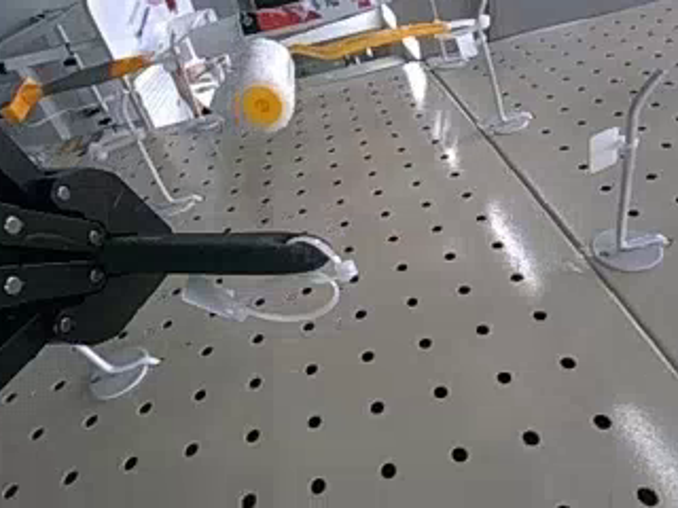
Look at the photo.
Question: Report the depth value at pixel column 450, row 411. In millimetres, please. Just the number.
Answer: 196

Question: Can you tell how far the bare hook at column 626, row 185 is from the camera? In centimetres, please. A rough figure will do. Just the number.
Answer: 21

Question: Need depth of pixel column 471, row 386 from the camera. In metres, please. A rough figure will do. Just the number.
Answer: 0.20

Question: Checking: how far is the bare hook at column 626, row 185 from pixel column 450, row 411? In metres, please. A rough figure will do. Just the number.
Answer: 0.13

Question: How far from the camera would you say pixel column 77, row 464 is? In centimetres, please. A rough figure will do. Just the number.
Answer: 22

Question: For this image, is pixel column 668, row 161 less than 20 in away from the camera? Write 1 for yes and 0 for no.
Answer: 1

